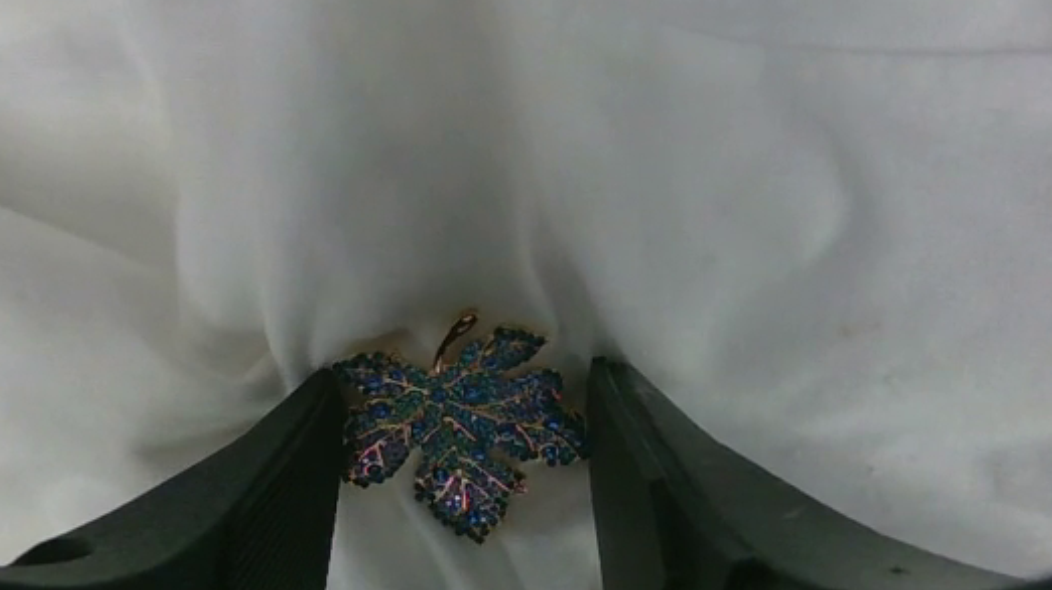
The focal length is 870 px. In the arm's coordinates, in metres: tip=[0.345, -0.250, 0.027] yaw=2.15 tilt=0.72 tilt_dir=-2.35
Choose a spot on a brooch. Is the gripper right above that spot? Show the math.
Brooch: pixel (476, 409)
Spot straight below the gripper: (475, 387)
Offset right in the picture ≈ 0.002 m
Offset up in the picture ≈ 0.000 m
Picture right, in the arm's axes = (cos(yaw), sin(yaw)) = (cos(2.15), sin(2.15)) = (-0.547, 0.837)
Picture up, in the arm's axes = (-sin(yaw), cos(yaw)) = (-0.837, -0.547)
Move = offset right · picture right + offset up · picture up = 0.002 · (-0.547, 0.837) + 0.000 · (-0.837, -0.547) = (-0.001, 0.002) m
Target = tip + move = (0.345, -0.250) + (-0.001, 0.002) = (0.344, -0.248) m
Distance to move = √((-0.001)² + 0.002²) = 0.002 m
Lined up (within 0.02 m)? 0.002 < 0.02, so yes
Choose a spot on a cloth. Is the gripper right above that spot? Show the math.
Cloth: pixel (138, 87)
Spot straight below the gripper: (475, 387)
Offset right in the picture ≈ -0.064 m
Offset up in the picture ≈ 0.052 m
Picture right, in the arm's axes = (cos(yaw), sin(yaw)) = (cos(2.15), sin(2.15)) = (-0.547, 0.837)
Picture up, in the arm's axes = (-sin(yaw), cos(yaw)) = (-0.837, -0.547)
Move = offset right · picture right + offset up · picture up = -0.064 · (-0.547, 0.837) + 0.052 · (-0.837, -0.547) = (-0.009, -0.082) m
Target = tip + move = (0.345, -0.250) + (-0.009, -0.082) = (0.336, -0.332) m
Distance to move = √((-0.009)² + (-0.082)²) = 0.082 m
Lined up (within 0.02 m)? 0.082 ≥ 0.02, so no
